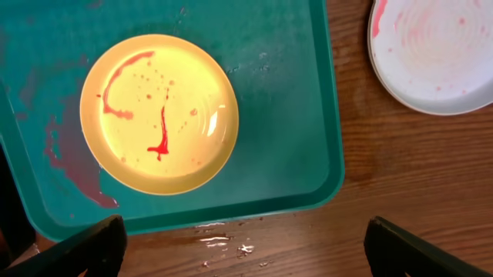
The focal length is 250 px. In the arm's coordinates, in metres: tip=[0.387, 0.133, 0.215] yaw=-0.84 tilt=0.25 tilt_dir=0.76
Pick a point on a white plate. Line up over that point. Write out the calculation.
White plate: pixel (431, 53)
Going straight down, the gripper lands at: (246, 134)
Error right in the image ≈ 0.209 m
Error up in the image ≈ 0.095 m
Image right, in the arm's axes = (cos(yaw), sin(yaw)) = (cos(-0.84), sin(-0.84)) = (0.667, -0.745)
Image up, in the arm's axes = (-sin(yaw), cos(yaw)) = (0.745, 0.667)
Move = error right × image right + error up × image up = 0.209 × (0.667, -0.745) + 0.095 × (0.745, 0.667) = (0.210, -0.092) m
Goal = tip + move = (0.387, 0.133) + (0.210, -0.092) = (0.597, 0.041) m
Distance to move = √(0.210² + (-0.092)²) = 0.229 m
Already lined up (within 0.02 m)? 0.229 ≥ 0.02, so no
